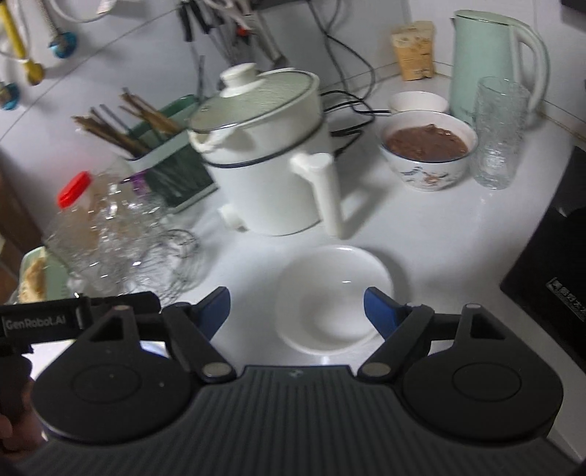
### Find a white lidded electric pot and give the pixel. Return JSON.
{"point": [271, 164]}

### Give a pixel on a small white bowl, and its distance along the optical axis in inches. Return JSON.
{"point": [417, 102], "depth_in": 17.6}

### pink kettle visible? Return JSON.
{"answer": false}

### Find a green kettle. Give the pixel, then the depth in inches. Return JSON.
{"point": [491, 63], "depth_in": 11.6}

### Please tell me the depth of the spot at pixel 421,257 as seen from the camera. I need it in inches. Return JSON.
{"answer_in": 11.7}

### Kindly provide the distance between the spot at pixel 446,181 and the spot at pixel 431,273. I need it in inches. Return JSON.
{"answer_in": 5.1}

